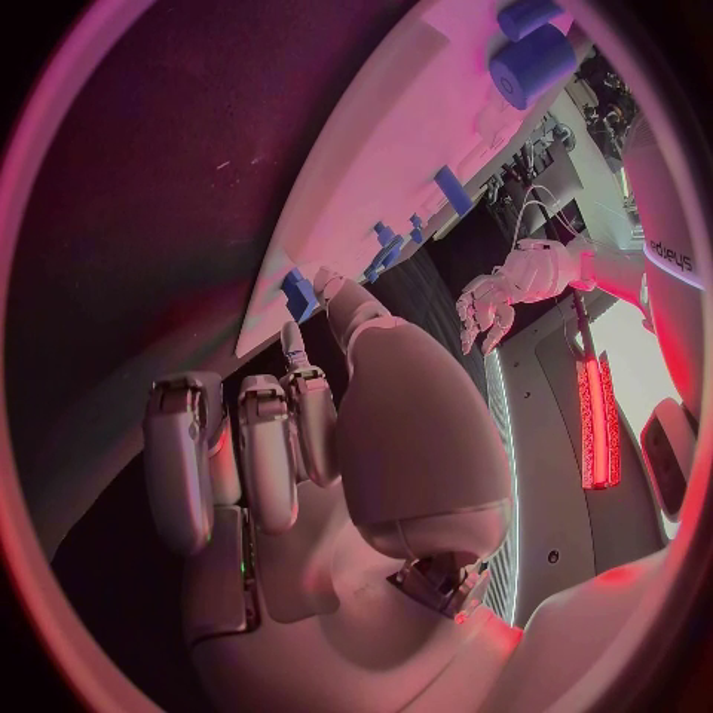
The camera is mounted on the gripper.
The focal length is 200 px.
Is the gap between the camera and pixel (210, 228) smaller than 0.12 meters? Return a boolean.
true

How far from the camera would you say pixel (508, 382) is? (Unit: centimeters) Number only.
198.8

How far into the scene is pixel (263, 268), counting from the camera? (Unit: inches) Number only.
4.1

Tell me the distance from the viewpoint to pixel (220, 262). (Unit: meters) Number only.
0.078

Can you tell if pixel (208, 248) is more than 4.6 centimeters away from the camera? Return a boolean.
true

